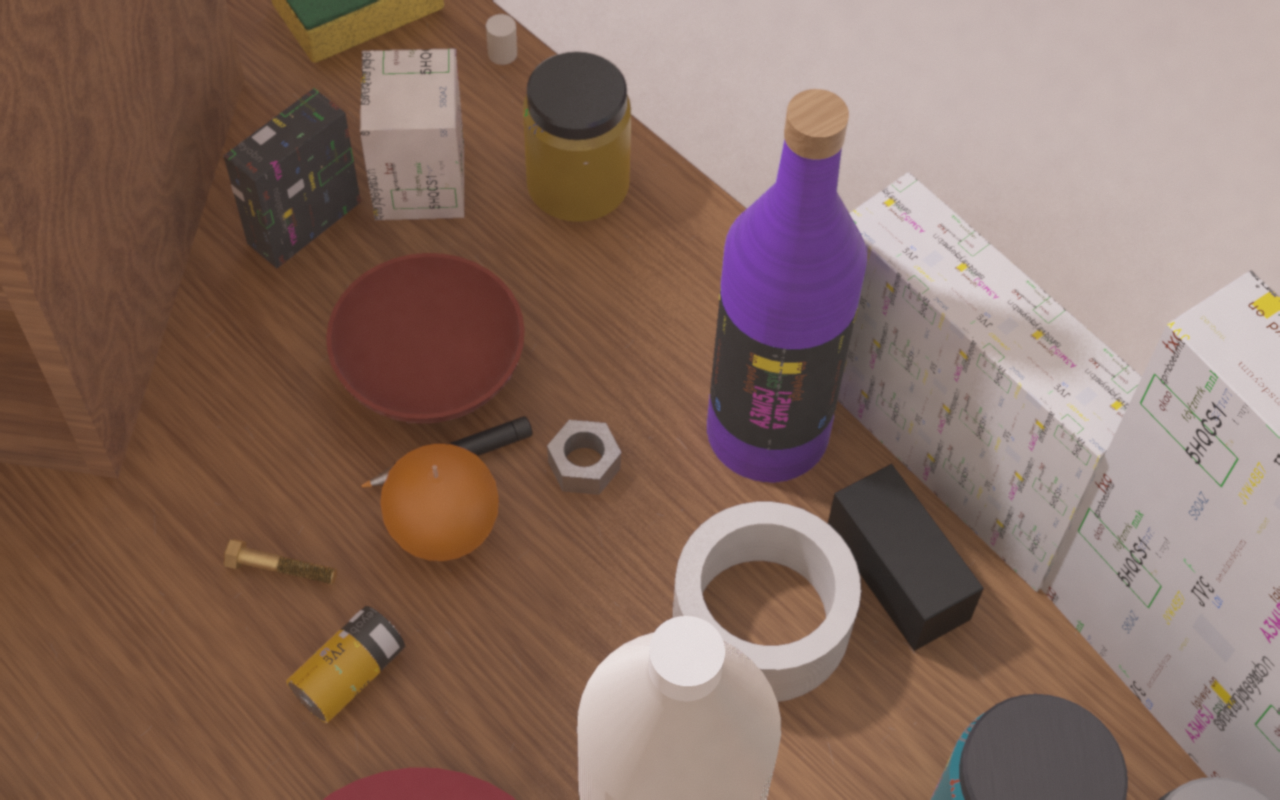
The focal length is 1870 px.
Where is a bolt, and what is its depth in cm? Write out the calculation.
Position in the image: (275, 563)
Opposite edges: (225, 551), (335, 579)
Apparent size = √((335 - 225)² + (579 - 551)²) = 114 px
Actual size ≈ 6.6 cm
Distance from the camera = focal length · actual size / apparent size = 1870 · 6.6 / 114 = 108.3 cm
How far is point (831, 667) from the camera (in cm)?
106.0
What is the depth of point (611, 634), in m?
1.083
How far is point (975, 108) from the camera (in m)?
2.140
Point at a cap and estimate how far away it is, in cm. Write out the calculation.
Position in the image: (501, 39)
Opposite edges: (500, 15), (503, 64)
Apparent size = √((503 - 500)² + (64 - 15)²) = 49 px
Actual size ≈ 3.4 cm
Distance from the camera = focal length · actual size / apparent size = 1870 · 3.4 / 49 = 129.8 cm
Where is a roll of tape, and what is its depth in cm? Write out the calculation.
Position in the image: (790, 549)
Opposite edges: (698, 529), (845, 647)
Apparent size = √((845 - 698)² + (647 - 529)²) = 189 px
Actual size ≈ 10.7 cm
Distance from the camera = focal length · actual size / apparent size = 1870 · 10.7 / 189 = 105.9 cm
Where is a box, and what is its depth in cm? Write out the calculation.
Position in the image: (294, 177)
Opposite edges: (240, 219), (349, 137)
Apparent size = √((349 - 240)² + (219 - 137)²) = 136 px
Actual size ≈ 8.6 cm
Distance from the camera = focal length · actual size / apparent size = 1870 · 8.6 / 136 = 118.2 cm
